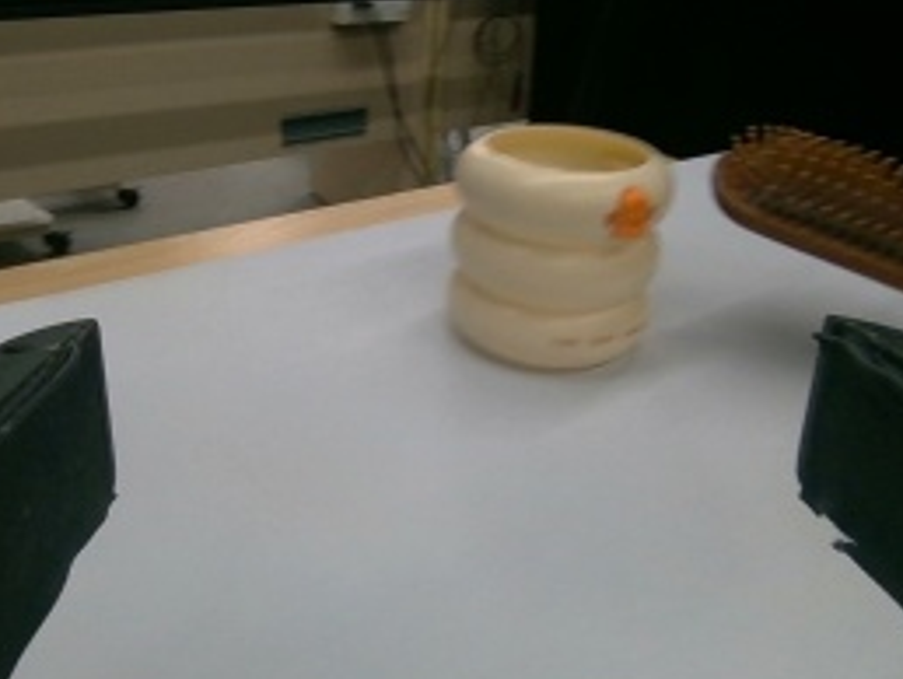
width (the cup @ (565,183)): 3.8 in
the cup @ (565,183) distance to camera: 12.8 in
